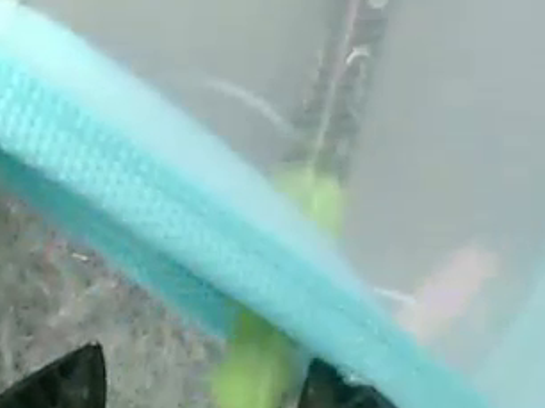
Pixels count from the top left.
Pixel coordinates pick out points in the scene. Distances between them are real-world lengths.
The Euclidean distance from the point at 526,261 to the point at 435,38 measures 6.4 cm.
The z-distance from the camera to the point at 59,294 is 21.3 cm.
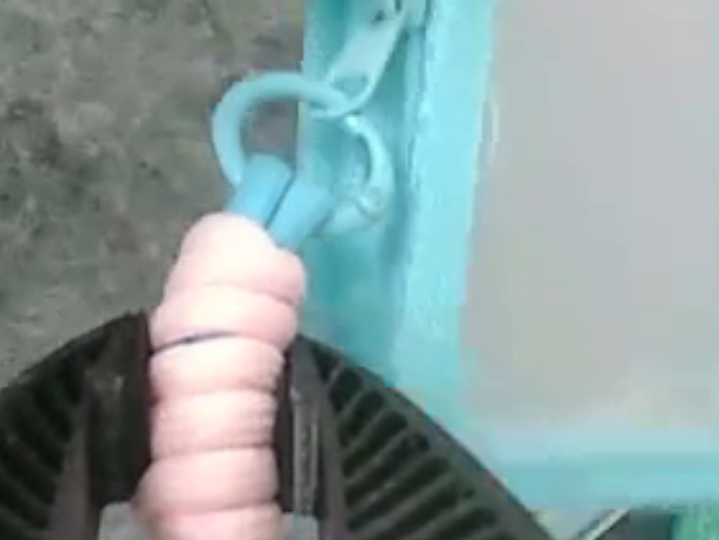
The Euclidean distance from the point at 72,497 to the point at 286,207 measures 5.3 cm.
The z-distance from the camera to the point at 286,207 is 14.8 cm.
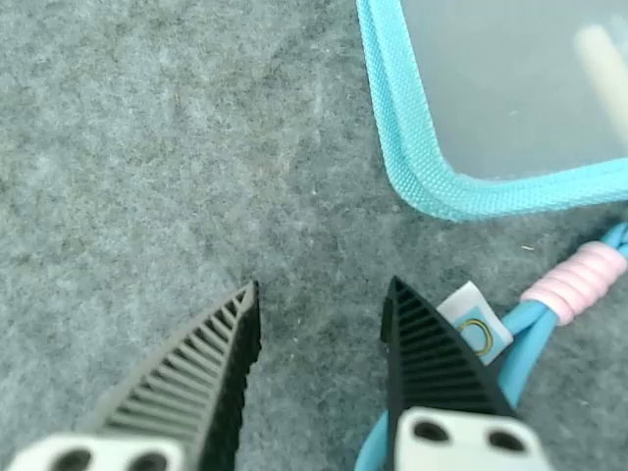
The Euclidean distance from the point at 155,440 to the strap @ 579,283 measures 12.5 cm.
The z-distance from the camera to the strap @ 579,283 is 13.5 cm.
